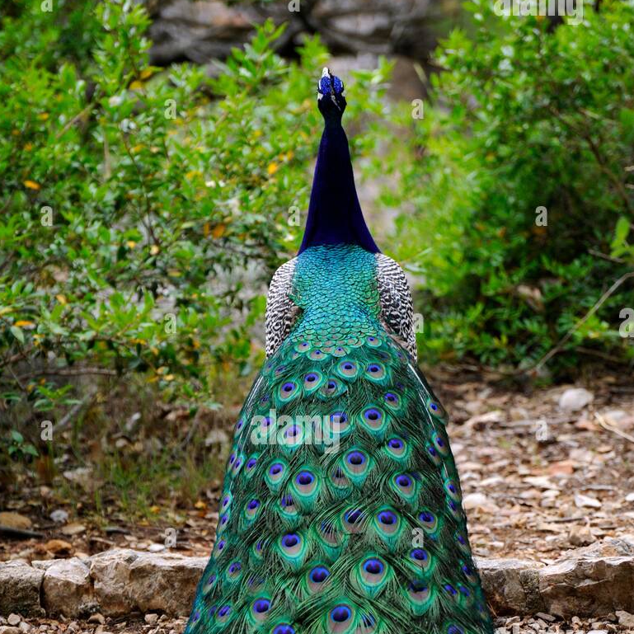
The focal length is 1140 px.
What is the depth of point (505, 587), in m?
5.00
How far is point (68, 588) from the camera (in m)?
5.20
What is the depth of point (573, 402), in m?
7.40
